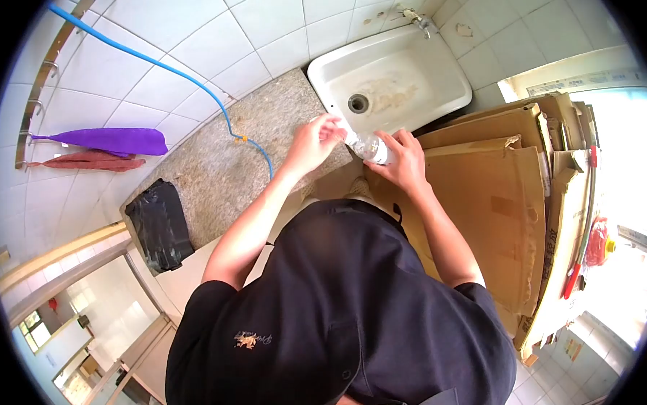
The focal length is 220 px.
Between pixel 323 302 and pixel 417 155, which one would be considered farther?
pixel 417 155

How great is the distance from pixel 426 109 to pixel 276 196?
2.768 feet

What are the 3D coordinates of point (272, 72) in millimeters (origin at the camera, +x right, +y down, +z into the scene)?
(-172, -440, 646)

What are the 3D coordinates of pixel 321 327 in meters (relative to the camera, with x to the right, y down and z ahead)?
(-0.003, 0.130, 0.205)

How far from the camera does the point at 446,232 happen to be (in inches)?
16.05

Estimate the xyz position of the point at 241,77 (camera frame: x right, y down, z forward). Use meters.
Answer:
(-0.252, -0.387, 0.570)

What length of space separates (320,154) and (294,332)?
0.303 meters

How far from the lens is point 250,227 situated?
0.387 meters

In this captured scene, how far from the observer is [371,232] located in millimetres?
379

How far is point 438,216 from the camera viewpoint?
42.6 cm

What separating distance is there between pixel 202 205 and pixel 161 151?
30.1cm

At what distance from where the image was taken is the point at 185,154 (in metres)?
0.735

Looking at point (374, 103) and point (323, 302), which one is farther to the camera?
point (374, 103)

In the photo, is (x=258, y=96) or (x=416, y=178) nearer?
(x=416, y=178)

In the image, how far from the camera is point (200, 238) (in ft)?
2.632

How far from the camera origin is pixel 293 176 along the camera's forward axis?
41.0 cm

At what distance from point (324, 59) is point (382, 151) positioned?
46.7cm

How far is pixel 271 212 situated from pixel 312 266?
0.508 feet

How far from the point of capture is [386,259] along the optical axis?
12.30 inches

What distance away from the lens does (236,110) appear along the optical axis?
2.326 feet

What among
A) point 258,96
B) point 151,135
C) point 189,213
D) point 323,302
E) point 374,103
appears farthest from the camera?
point 374,103

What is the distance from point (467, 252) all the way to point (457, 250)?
0.027 m

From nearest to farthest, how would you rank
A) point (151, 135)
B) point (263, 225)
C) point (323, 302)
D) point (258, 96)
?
point (323, 302)
point (263, 225)
point (151, 135)
point (258, 96)
